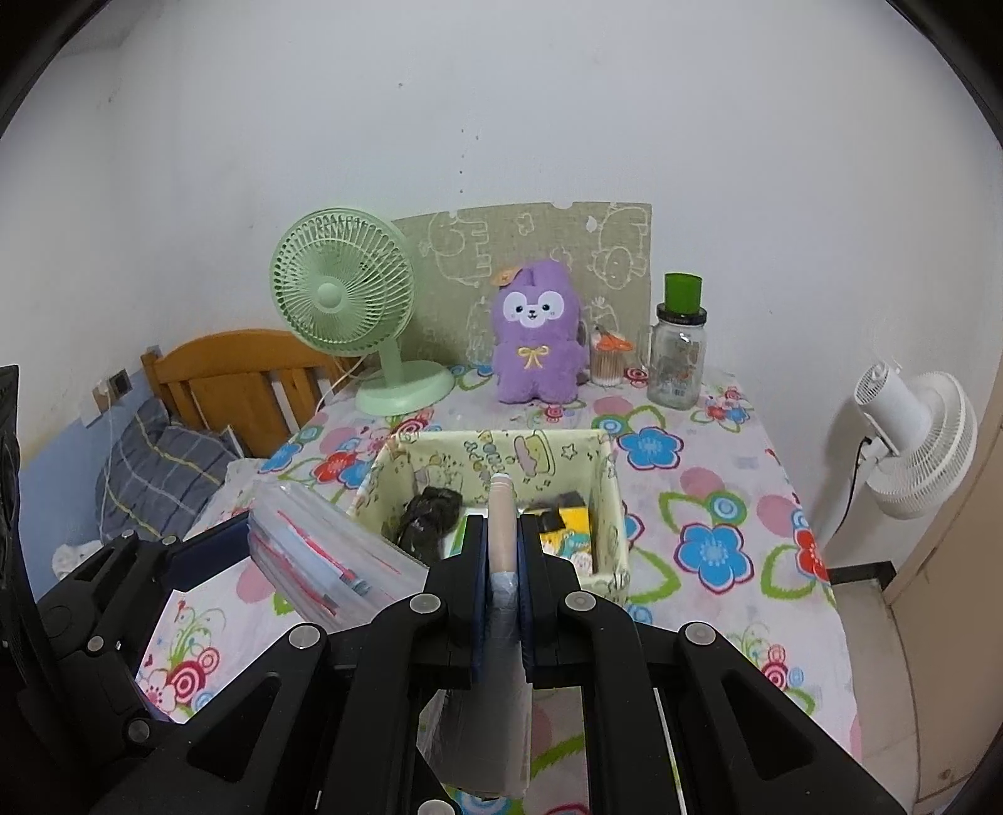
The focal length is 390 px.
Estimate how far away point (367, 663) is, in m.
0.059
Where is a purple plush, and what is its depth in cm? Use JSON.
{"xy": [538, 358], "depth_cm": 53.7}
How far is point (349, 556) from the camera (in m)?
0.113
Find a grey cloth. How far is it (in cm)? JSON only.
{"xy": [179, 465], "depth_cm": 77.1}
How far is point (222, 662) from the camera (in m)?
0.239
